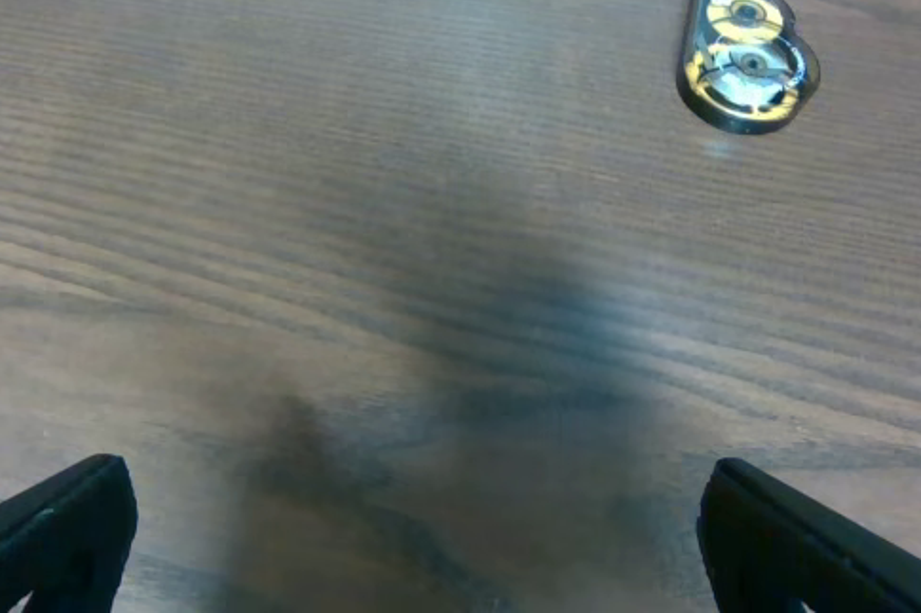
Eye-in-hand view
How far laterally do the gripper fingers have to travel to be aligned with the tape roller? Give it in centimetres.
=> Right by 12.3 cm
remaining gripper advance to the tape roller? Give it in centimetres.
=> 16.5 cm
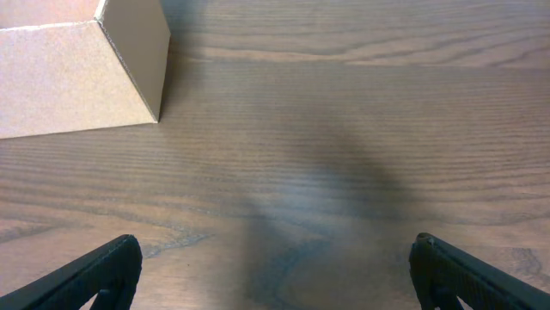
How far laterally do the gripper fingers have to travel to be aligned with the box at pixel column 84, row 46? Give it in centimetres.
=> Left by 12.2 cm
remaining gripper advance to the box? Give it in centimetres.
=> 11.8 cm
